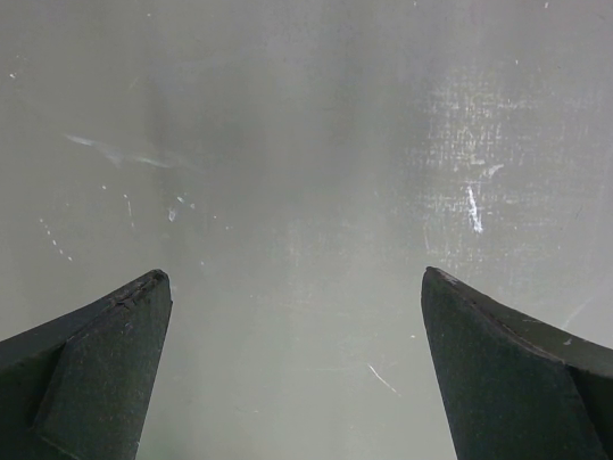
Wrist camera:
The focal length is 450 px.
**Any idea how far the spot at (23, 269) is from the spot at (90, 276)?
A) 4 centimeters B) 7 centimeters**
A

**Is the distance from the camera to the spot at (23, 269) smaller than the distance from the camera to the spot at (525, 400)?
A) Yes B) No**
B

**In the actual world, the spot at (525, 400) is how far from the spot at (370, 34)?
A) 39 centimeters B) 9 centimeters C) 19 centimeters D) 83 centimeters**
C

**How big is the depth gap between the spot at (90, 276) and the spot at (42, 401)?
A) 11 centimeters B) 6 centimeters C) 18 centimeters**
C

